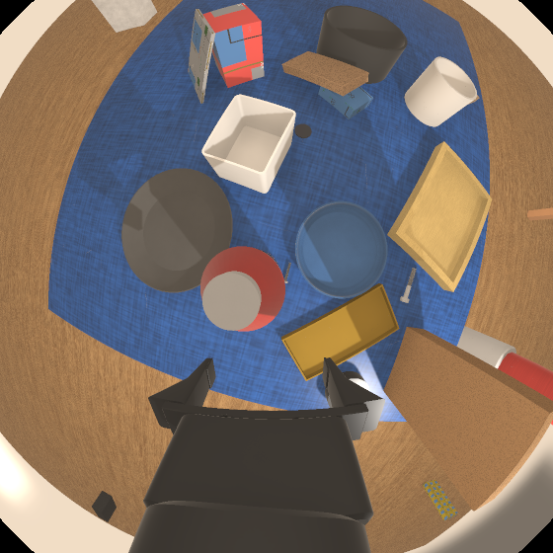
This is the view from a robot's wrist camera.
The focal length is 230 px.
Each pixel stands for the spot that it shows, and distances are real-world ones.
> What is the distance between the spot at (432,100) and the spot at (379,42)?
14 centimetres
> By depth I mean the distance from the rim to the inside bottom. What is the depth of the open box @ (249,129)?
6 centimetres
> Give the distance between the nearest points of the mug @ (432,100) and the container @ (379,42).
4 centimetres
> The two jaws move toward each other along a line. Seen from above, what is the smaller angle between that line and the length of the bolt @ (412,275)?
71°
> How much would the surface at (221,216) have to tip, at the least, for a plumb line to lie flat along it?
58°
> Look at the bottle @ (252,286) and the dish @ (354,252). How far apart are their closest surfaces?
2 centimetres
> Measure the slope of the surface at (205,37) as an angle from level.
70°
